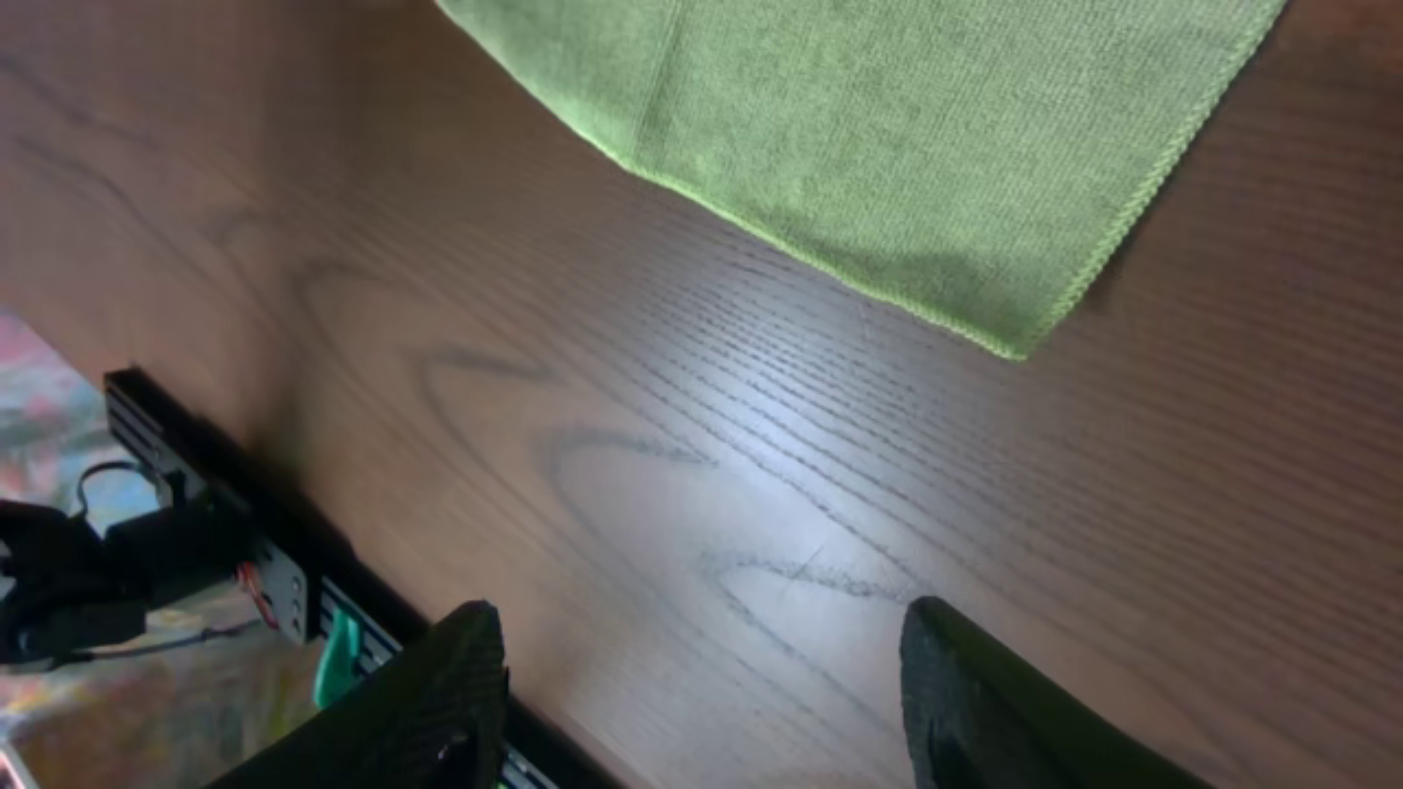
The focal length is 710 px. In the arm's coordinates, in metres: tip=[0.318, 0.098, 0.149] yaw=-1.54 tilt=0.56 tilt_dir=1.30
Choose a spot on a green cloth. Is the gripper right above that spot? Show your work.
Green cloth: pixel (937, 141)
Where the gripper would land: (959, 385)
Gap right in the picture: about -0.014 m
Gap up in the picture: about 0.075 m
Picture right, in the arm's axes = (cos(yaw), sin(yaw)) = (cos(-1.54), sin(-1.54)) = (0.031, -1.000)
Picture up, in the arm's axes = (-sin(yaw), cos(yaw)) = (1.000, 0.031)
Move = gap right * picture right + gap up * picture up = -0.014 * (0.031, -1.000) + 0.075 * (1.000, 0.031) = (0.075, 0.016) m
Goal = tip + move = (0.318, 0.098) + (0.075, 0.016) = (0.393, 0.114) m
Distance to move = sqrt(0.075^2 + 0.016^2) = 0.077 m
Lined up (within 0.02 m)? 0.077 >= 0.02, so no
